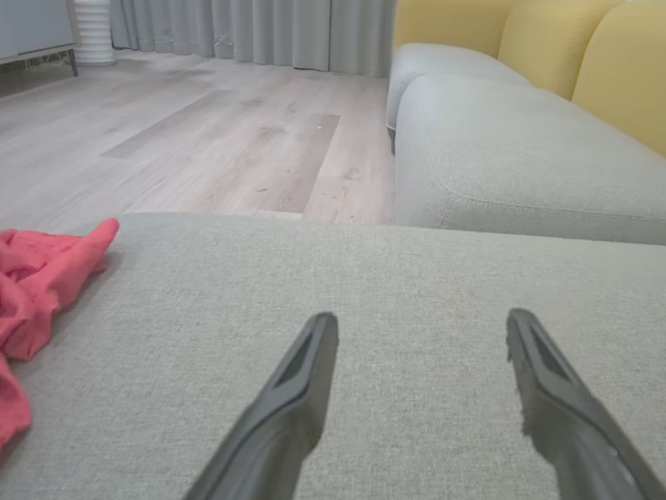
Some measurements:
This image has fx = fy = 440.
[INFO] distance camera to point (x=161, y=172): 61 in
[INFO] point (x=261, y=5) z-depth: 139 in
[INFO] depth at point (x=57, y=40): 102 in
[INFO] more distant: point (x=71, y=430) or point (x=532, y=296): point (x=532, y=296)
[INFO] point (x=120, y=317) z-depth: 12 in
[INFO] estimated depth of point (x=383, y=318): 12 in
